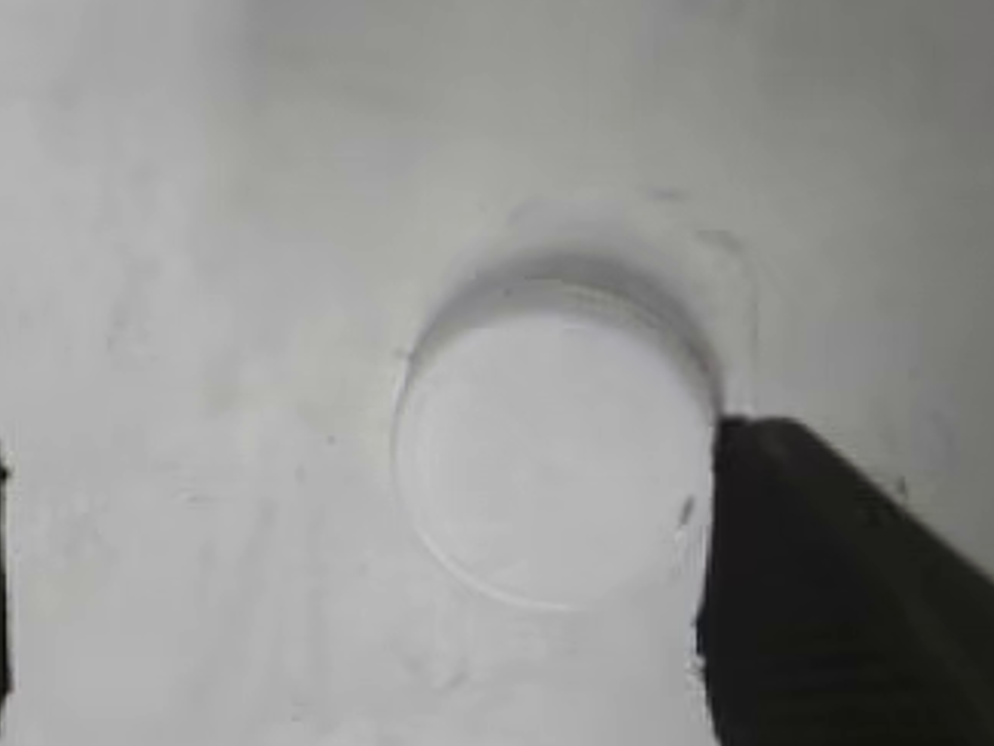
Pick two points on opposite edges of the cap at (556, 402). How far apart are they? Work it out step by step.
True size ≈ 4.8 cm
Opposite edges: (539, 610), (570, 249)
Size in the image = √((570 - 539)² + (610 - 249)²) = 362 px
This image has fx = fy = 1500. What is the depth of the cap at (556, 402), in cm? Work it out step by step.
Depth = focal length × true size / size in the image = 1500 × 4.8 / 362 = 19.9 cm
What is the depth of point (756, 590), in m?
0.11
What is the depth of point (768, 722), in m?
0.11
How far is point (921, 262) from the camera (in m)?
0.18
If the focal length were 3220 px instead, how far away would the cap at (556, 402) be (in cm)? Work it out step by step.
Depth = focal length × true size / size in the image = 3220 × 4.8 / 362 = 42.7 cm
